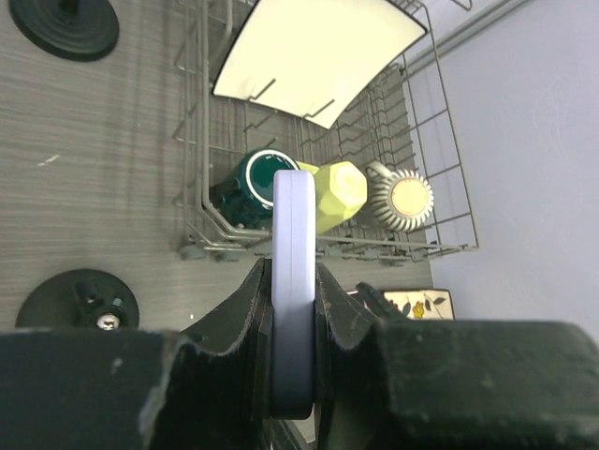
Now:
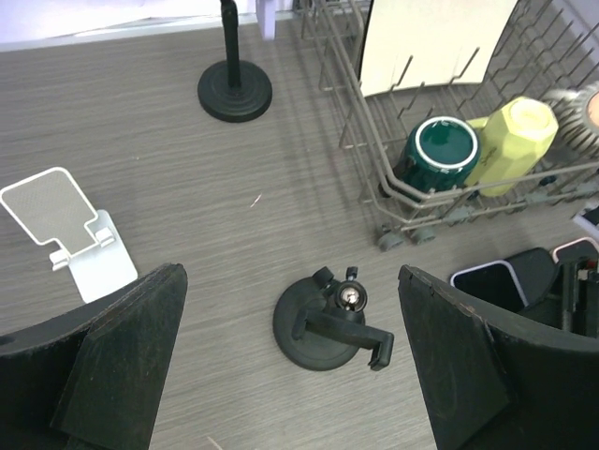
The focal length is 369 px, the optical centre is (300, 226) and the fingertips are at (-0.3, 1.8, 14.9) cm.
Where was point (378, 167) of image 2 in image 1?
[198, 180]
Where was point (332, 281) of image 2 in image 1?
[96, 298]
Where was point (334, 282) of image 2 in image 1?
[98, 300]
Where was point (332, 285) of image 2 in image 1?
[95, 302]
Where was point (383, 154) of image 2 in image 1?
[206, 171]
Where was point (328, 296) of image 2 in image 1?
[86, 313]
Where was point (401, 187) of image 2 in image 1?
[213, 212]
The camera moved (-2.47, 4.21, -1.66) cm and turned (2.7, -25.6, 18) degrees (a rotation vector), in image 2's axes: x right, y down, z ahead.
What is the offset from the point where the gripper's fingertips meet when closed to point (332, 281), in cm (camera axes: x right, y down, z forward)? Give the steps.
Match in image 1: (96, 298)
Lens distortion: small
With the camera's turn undone = (96, 298) rotated by (-2.7, 25.6, -18) degrees = (305, 337)
Disparity in y = 337 − 281 = 56 px
Pixels from centre = 337 − 226 = 111 px
Depth = (focal length × move down − pixels from centre × move ahead) / disparity = (369 × 4.21 − 111 × (-1.66)) / 56 = (1553.49 − (-184.26)) / 56 = 1737.75 / 56 = 31.0 cm
Right of the camera = (x − centre x) × depth / focal length = (332 − 300) × 31.0 / 369 = 2.7 cm
Down from the camera = (y − centre y) × depth / focal length = (281 − 226) × 31.0 / 369 = 4.6 cm
Offset = (right, down, depth) − fingertips = (2.7, 4.6, 31.0) − (-0.3, 1.8, 14.9) = (3.0, 2.8, 16.1) cm
Between the fingers? no
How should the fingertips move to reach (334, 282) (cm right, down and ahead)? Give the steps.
Match in image 1: (98, 300)
Lens distortion: small
With the camera's turn undone = (98, 300) rotated by (-2.7, 25.6, -18) degrees = (307, 338)
Disparity in y = 338 − 282 = 56 px
Pixels from centre = 338 − 226 = 112 px
Depth = (focal length × move down − pixels from centre × move ahead) / disparity = (369 × 4.21 − 112 × (-1.66)) / 56 = (1553.49 − (-185.92)) / 56 = 1739.41 / 56 = 31.1 cm
Right of the camera = (x − centre x) × depth / focal length = (334 − 300) × 31.1 / 369 = 2.9 cm
Down from the camera = (y − centre y) × depth / focal length = (282 − 226) × 31.1 / 369 = 4.7 cm
Offset = (right, down, depth) − fingertips = (2.9, 4.7, 31.1) − (-0.3, 1.8, 14.9) = (3.2, 2.9, 16.2) cm
Between the fingers? no
